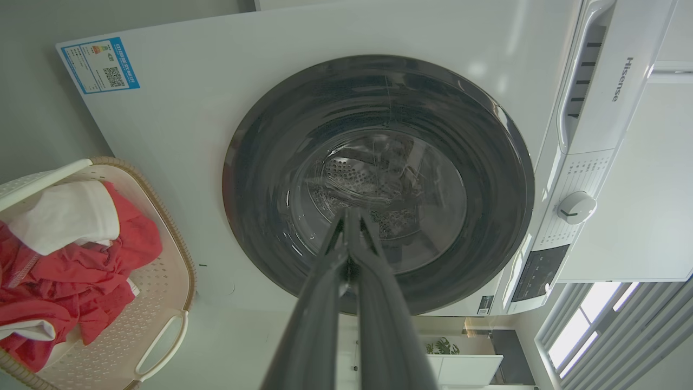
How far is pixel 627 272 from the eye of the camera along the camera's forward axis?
0.546 m

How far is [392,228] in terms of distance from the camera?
525mm

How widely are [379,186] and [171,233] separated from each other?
36.2 cm

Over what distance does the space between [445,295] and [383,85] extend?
0.402 meters

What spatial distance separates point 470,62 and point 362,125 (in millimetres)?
161

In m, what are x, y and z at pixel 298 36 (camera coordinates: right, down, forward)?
(-0.064, -0.225, 0.342)

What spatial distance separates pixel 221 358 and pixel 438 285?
75.1cm

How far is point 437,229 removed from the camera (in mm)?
485

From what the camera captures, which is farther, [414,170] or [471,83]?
[414,170]

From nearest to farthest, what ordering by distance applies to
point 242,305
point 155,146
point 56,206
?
1. point 56,206
2. point 155,146
3. point 242,305

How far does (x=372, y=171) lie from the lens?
46.4cm

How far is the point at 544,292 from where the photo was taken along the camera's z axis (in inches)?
22.95

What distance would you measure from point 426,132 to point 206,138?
0.346 meters

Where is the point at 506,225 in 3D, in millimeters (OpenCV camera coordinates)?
(248, 26, 411)

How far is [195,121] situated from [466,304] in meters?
0.621

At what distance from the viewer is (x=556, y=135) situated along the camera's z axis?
0.375m

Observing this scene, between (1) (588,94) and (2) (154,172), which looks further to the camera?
(2) (154,172)

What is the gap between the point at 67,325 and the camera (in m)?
0.331

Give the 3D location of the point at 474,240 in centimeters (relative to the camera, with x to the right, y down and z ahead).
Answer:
(21.7, 5.5, 45.1)

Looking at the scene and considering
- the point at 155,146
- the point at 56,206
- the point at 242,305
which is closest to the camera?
the point at 56,206

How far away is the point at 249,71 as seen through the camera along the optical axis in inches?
14.51

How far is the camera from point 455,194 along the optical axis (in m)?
0.431

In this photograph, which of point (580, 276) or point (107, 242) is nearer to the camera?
point (107, 242)
